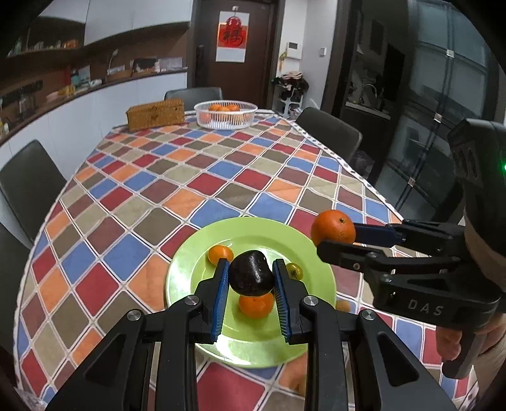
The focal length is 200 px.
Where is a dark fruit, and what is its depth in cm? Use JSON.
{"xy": [250, 274], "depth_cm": 10.7}
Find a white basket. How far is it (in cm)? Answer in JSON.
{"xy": [217, 120], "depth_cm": 67.7}
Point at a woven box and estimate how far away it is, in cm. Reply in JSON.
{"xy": [167, 112], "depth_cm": 67.5}
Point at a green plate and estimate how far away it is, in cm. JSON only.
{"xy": [246, 341], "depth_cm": 18.1}
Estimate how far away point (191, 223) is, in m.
0.320
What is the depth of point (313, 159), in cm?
56.0
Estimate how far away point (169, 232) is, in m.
0.301
